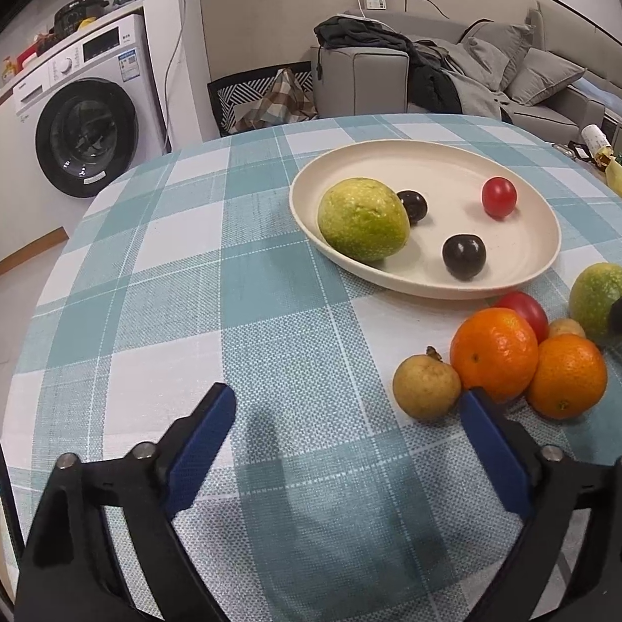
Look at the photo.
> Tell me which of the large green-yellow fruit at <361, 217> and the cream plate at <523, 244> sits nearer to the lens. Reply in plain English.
For the large green-yellow fruit at <361, 217> versus the cream plate at <523, 244>, closer to the camera is the large green-yellow fruit.
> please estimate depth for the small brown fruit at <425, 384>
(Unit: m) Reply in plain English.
The camera is separated from the small brown fruit at <425, 384> by 0.110 m.
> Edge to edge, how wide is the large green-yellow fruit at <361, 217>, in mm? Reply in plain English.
Side to side, the width of the large green-yellow fruit at <361, 217> is about 45 mm.
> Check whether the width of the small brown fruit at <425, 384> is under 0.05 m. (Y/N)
Y
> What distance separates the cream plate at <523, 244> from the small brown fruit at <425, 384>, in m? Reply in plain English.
The cream plate at <523, 244> and the small brown fruit at <425, 384> are 0.152 m apart.
